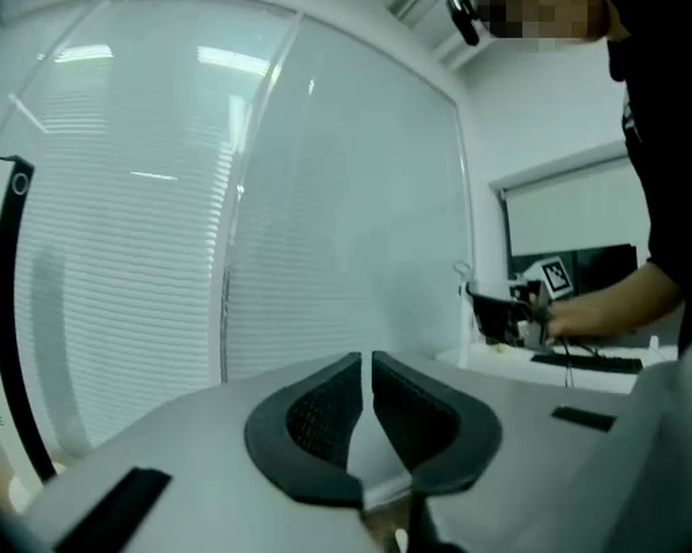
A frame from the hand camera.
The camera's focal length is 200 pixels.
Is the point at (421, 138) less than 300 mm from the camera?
No

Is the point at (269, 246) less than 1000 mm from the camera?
Yes

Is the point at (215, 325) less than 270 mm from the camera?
No

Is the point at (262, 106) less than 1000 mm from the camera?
Yes

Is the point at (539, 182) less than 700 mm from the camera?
No

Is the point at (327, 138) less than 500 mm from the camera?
No

